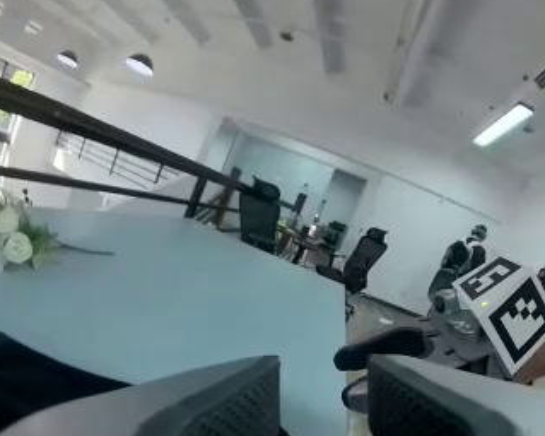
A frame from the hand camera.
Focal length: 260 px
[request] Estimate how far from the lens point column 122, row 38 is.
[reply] 502.4 centimeters, roughly.
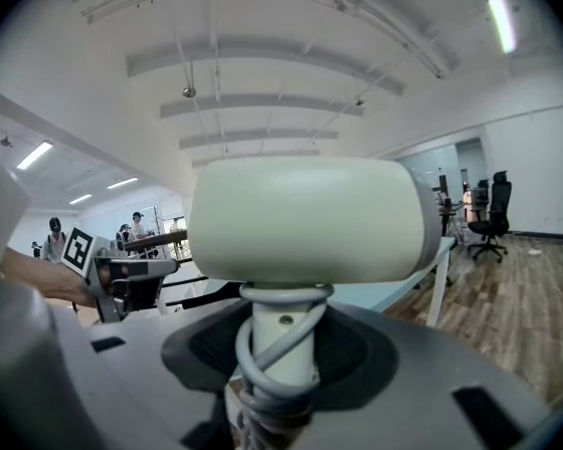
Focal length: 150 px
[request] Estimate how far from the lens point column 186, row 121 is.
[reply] 300.2 centimeters, roughly.
